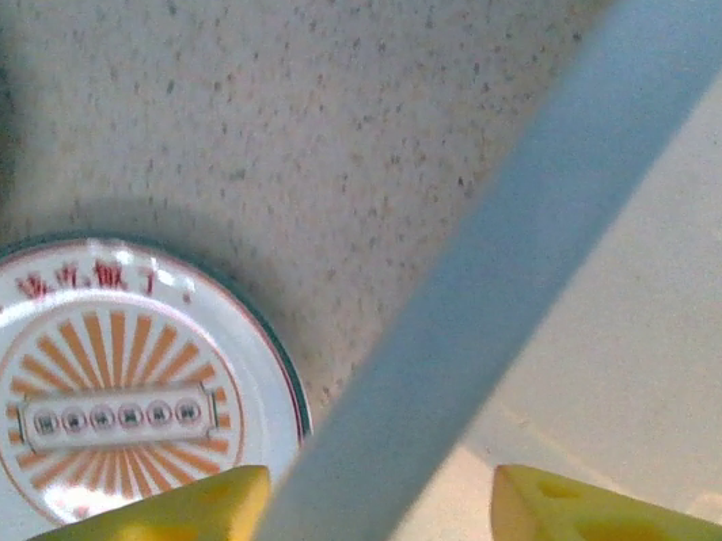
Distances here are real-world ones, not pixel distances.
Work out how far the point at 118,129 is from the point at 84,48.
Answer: 0.036 metres
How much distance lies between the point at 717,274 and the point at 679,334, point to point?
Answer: 0.031 metres
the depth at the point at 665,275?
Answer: 0.232 metres
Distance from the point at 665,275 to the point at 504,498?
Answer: 0.191 metres
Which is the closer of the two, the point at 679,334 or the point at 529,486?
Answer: the point at 529,486
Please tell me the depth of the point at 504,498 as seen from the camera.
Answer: 0.081 metres
